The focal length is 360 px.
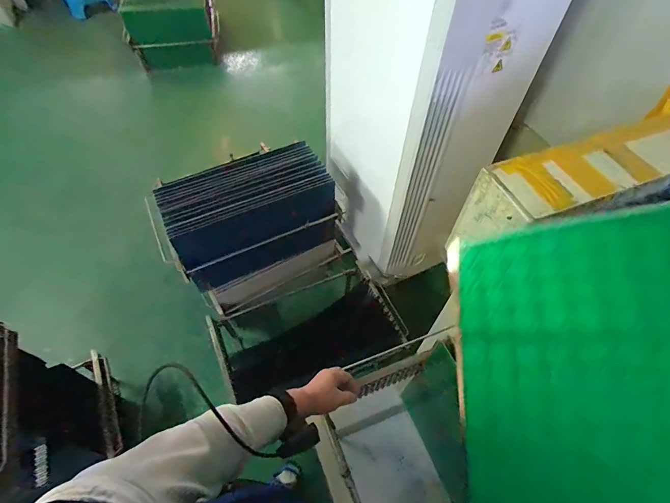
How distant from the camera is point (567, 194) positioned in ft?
2.162

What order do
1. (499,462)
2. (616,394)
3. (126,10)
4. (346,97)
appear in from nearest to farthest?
(616,394) → (499,462) → (346,97) → (126,10)

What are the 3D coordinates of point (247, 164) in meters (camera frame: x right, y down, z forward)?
(-0.315, -0.313, 1.302)

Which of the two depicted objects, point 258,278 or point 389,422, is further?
point 258,278

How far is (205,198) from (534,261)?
1.074 metres

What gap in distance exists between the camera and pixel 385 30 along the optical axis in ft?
3.922

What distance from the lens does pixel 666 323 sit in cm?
37.0

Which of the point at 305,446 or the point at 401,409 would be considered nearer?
the point at 305,446

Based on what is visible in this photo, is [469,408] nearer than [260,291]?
Yes

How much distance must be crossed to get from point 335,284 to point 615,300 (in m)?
1.253

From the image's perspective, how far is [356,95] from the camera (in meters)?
1.354

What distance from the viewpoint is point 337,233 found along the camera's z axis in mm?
1565

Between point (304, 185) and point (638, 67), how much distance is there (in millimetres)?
996

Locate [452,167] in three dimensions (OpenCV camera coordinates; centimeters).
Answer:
(38.2, -27.3, 116.9)

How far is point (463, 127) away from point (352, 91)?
50.3 centimetres

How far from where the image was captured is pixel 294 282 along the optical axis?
156.1 centimetres

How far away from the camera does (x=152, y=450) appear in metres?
0.372

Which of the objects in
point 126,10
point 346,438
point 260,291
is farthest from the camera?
point 126,10

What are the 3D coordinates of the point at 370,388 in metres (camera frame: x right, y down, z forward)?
(0.076, 0.290, 0.765)

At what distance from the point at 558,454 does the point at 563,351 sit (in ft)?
0.379

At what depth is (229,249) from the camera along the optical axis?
135.2 cm

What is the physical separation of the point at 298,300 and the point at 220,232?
0.482 m

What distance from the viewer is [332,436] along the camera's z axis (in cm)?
72.0
